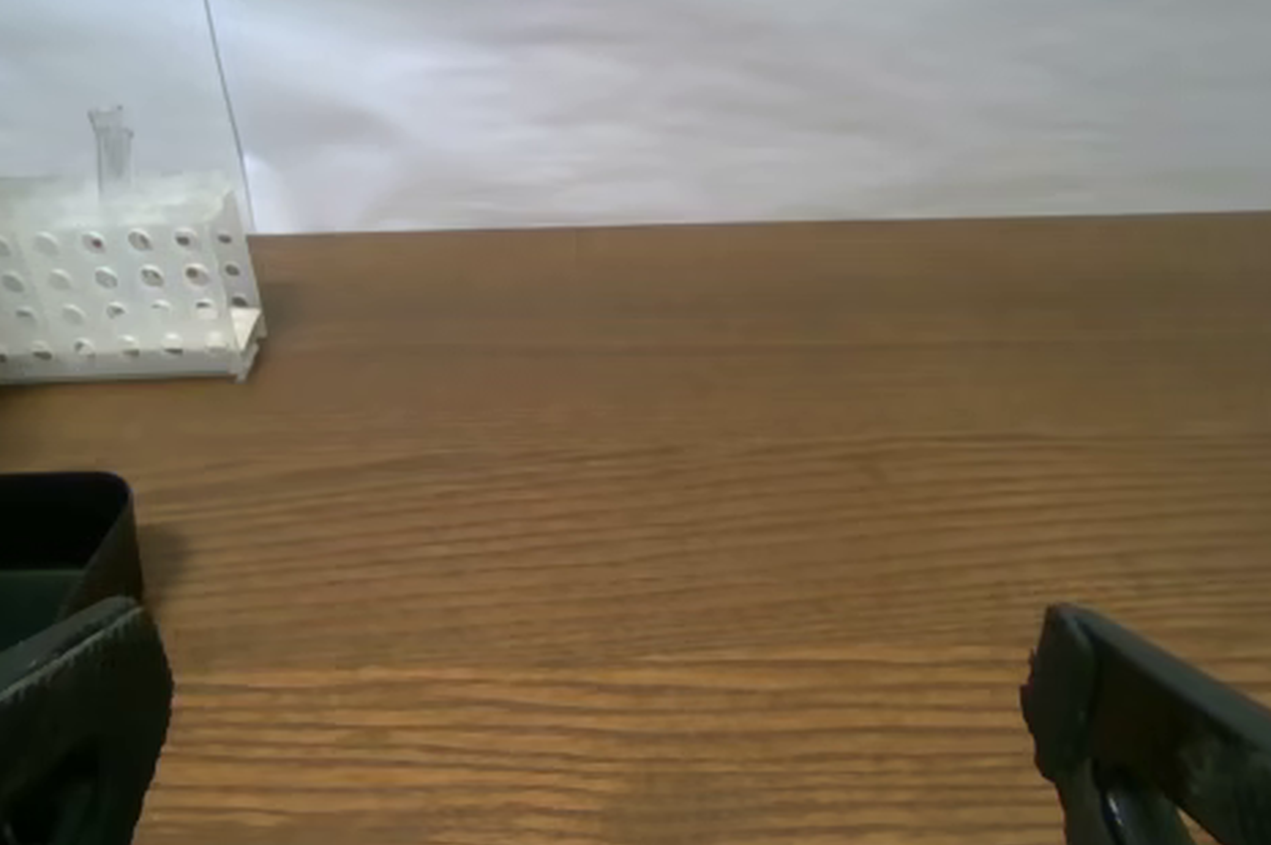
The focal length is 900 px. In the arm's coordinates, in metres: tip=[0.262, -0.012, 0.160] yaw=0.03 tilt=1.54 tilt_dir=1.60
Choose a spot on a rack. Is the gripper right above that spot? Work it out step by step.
Rack: at (55, 290)
Where the gripper would land: below the picture
Gap right in the picture ~ -0.276 m
Gap up in the picture ~ 0.333 m
Picture right, in the arm's axes = (cos(yaw), sin(yaw)) = (cos(0.03), sin(0.03)) = (1.000, 0.030)
Picture up, in the arm's axes = (-sin(yaw), cos(yaw)) = (-0.030, 1.000)
Move = gap right * picture right + gap up * picture up = -0.276 * (1.000, 0.030) + 0.333 * (-0.030, 1.000) = (-0.286, 0.325) m
New position = tip + move = (0.262, -0.012) + (-0.286, 0.325) = (-0.024, 0.313) m
Distance to move = sqrt((-0.286)**2 + 0.325**2) = 0.433 m
Lined up (within 0.02 m)? 0.433 >= 0.02, so no
